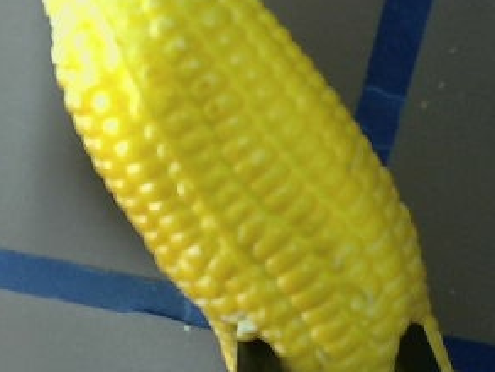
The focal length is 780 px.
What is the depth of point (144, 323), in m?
0.189
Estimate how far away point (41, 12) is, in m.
0.171
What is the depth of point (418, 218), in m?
0.184
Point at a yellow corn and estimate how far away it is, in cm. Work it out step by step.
Location: (259, 198)
Edge pixels: (128, 217), (335, 95)
Size in the image = √((335 − 128)² + (217 − 95)²) = 240 px
Actual size ≈ 4.4 cm
Distance = focal length × actual size / size in the image = 780 × 4.4 / 240 = 14.3 cm
